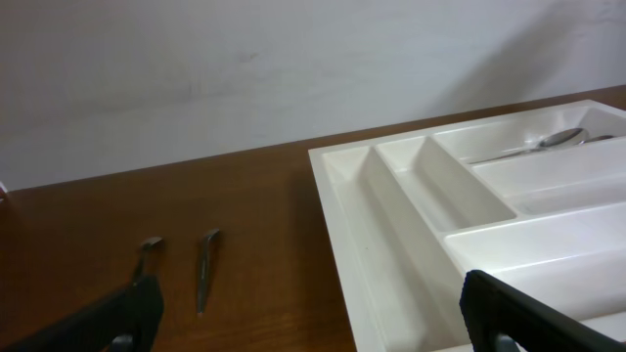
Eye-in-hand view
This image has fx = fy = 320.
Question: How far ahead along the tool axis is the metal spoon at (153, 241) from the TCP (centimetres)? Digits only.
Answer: 25.1

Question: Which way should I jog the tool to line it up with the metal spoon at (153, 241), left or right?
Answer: left

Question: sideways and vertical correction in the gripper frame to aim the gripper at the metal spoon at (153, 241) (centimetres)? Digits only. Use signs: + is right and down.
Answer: -20.3, 17.6

